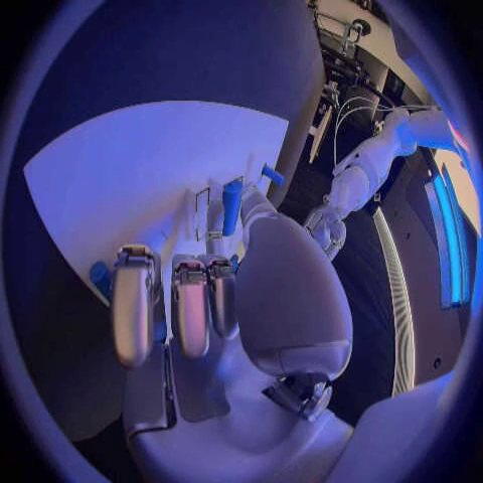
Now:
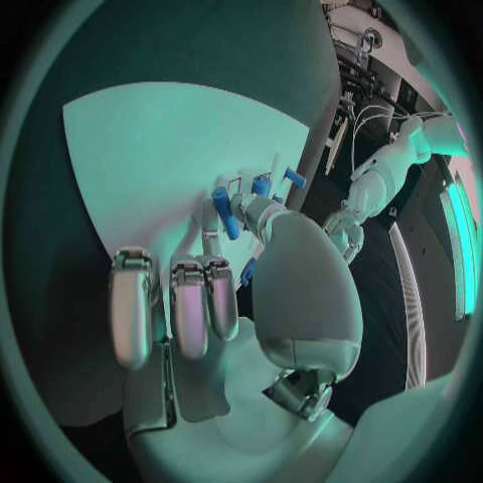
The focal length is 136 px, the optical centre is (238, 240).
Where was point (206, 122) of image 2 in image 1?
[166, 139]
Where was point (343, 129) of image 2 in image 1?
[327, 117]
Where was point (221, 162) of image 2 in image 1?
[187, 176]
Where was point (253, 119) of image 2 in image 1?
[221, 124]
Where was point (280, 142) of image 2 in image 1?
[255, 142]
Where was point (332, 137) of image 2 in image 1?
[316, 125]
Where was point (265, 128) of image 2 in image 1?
[236, 131]
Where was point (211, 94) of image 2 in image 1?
[169, 108]
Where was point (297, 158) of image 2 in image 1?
[275, 154]
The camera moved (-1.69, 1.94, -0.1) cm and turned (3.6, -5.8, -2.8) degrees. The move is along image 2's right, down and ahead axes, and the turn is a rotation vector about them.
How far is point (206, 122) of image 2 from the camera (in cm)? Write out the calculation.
Match in image 1: (166, 139)
Lens distortion: too large to triangulate
Estimated depth ≈ 9.3 cm
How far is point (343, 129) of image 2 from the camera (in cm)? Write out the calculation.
Match in image 1: (327, 117)
Lens distortion: too large to triangulate
Estimated depth ≈ 99.8 cm
